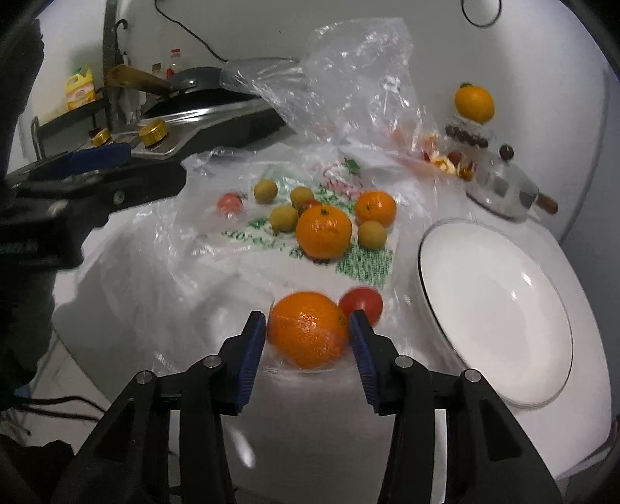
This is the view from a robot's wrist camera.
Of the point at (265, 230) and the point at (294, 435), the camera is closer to the point at (294, 435).
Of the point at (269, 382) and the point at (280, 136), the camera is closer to the point at (269, 382).
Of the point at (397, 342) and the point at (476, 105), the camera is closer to the point at (397, 342).
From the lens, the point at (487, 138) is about 36.3 centimeters away.
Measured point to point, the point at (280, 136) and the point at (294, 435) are 51.3 centimeters apart.
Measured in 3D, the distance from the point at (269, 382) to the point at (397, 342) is 8.3 centimeters.
